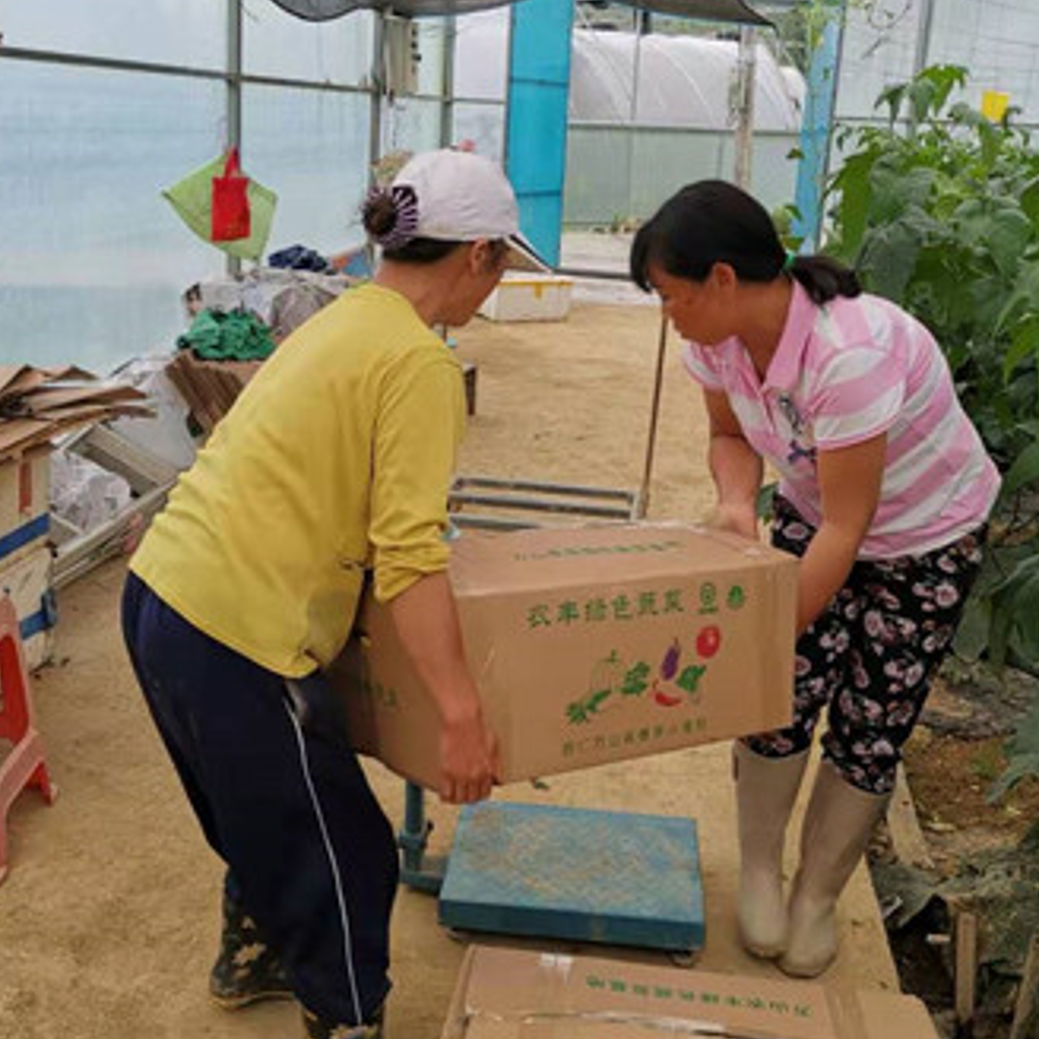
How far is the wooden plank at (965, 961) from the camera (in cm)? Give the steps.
Edge pixels: (966, 910), (965, 1024)
Real span ≈ 21.7 cm
Span in pixels = √((966 − 965)² + (1024 − 910)²) = 114 px
Focal length ≈ 1290 px
Depth = focal length × real span / span in pixels = 1290 × 21.7 / 114 = 245.6 cm
